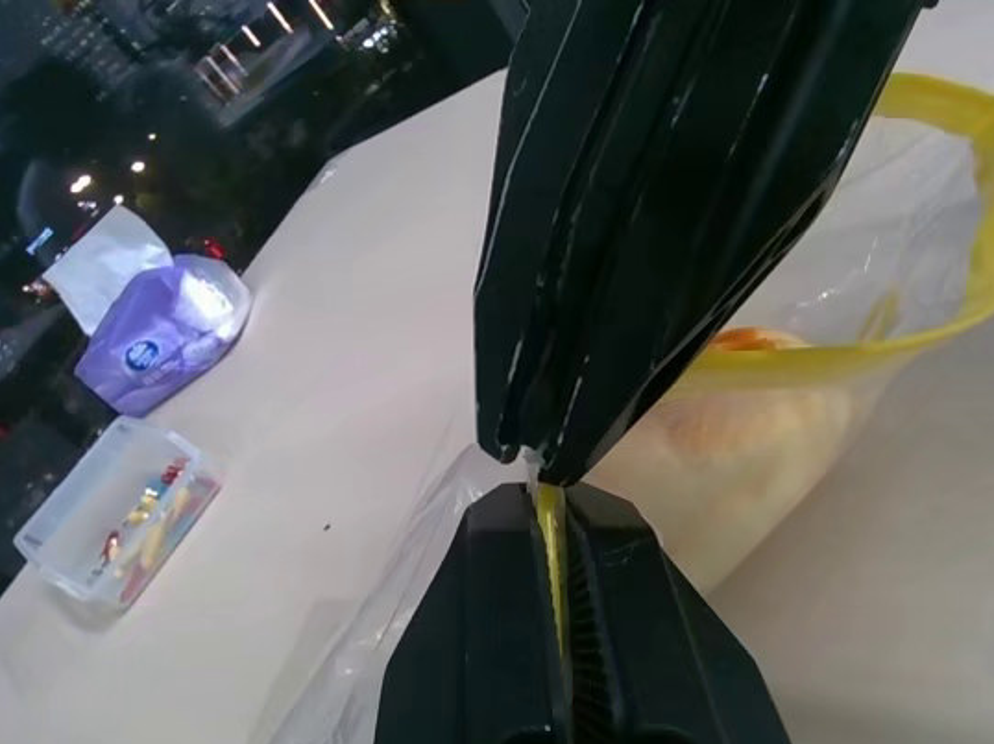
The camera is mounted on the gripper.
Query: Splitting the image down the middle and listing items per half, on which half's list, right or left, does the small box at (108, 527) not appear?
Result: right
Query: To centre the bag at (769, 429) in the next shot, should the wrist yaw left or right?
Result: right
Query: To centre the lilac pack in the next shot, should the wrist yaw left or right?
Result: left
